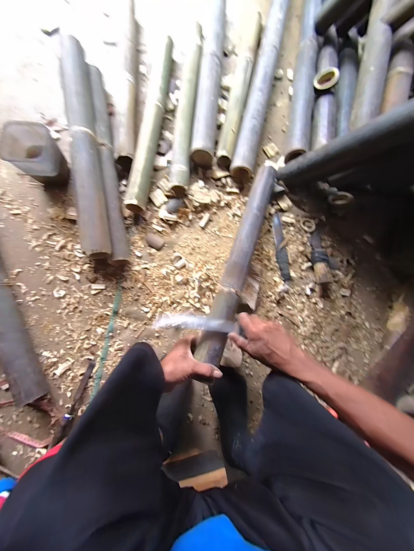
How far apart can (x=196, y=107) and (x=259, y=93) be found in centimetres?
21.7

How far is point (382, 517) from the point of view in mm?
179

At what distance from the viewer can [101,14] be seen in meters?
0.692

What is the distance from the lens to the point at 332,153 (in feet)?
1.693

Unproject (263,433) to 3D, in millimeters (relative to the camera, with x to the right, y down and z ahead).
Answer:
(113, 315, 386)

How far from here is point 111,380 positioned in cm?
25.5

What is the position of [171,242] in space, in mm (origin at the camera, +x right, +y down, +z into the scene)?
(-113, -107, 620)

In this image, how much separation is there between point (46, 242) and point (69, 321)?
24.5 cm

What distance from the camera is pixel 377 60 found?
1.579 ft

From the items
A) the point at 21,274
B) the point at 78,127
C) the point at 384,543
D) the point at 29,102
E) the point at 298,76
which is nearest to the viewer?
the point at 384,543

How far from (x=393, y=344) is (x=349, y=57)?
3.367 feet

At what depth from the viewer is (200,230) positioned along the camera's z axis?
0.631 metres

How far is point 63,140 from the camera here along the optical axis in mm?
610

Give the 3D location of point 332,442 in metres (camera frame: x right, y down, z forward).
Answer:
(0.170, 0.226, 0.263)

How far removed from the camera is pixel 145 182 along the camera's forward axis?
1.968 feet

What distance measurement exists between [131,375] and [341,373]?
1.986ft

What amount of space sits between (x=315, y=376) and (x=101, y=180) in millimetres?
702

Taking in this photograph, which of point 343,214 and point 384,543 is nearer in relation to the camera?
point 384,543

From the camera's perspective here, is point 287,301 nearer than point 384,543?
No

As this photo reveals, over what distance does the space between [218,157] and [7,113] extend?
67.7 cm

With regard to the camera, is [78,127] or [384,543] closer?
[384,543]

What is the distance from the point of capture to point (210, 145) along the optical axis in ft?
1.991

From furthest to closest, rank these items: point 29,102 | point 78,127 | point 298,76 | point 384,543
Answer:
point 298,76 > point 29,102 > point 78,127 > point 384,543
